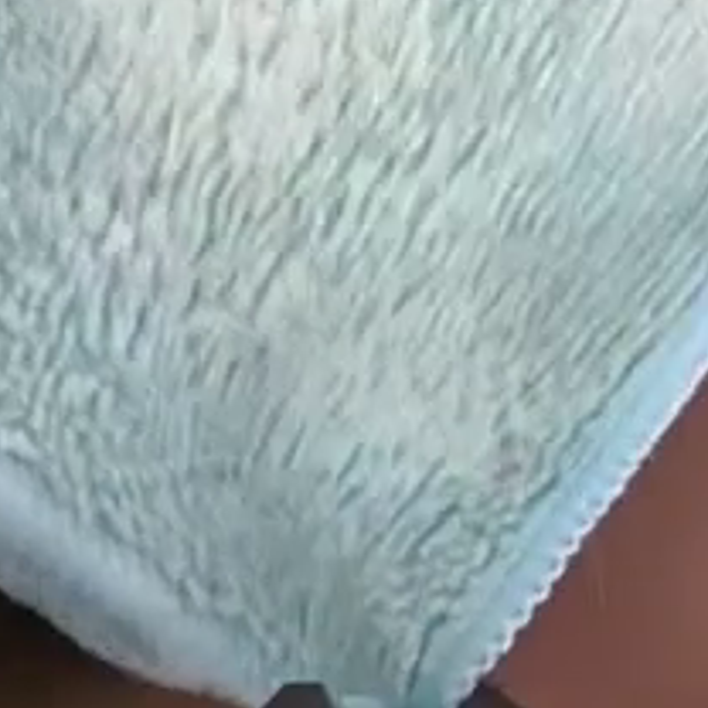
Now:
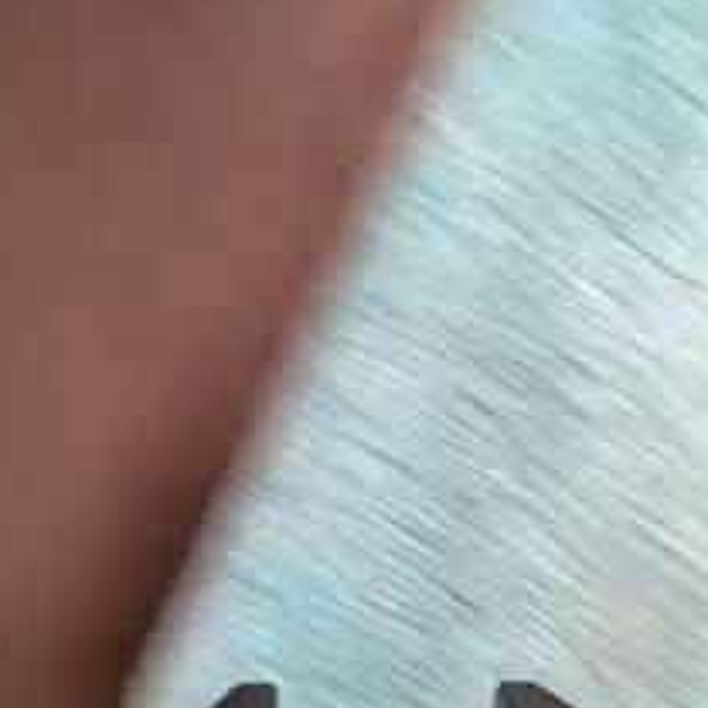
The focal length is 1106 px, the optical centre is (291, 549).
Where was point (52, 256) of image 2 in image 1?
out of view
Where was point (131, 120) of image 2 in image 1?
out of view
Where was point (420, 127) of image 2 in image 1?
out of view
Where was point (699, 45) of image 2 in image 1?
out of view
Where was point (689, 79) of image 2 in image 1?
out of view
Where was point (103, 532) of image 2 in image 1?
out of view
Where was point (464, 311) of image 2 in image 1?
out of view
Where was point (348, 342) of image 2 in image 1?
out of view
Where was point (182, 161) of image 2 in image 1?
out of view
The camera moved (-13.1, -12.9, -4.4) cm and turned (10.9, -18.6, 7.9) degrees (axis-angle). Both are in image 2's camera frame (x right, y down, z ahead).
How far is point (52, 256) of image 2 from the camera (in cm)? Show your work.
Match in image 1: out of view, so can't triangulate
Depth ≈ 14.4 cm
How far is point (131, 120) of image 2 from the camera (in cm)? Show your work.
Match in image 1: out of view, so can't triangulate
Depth ≈ 14.4 cm
